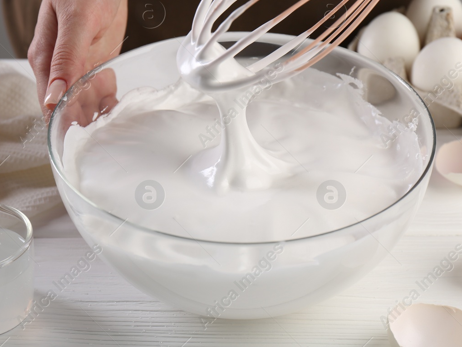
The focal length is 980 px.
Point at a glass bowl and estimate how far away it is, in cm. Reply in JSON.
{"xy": [237, 262], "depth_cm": 50.1}
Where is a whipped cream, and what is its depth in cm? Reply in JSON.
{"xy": [246, 158], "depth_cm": 58.1}
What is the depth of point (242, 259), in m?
0.499
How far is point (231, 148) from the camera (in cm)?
58.0
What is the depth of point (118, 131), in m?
0.628
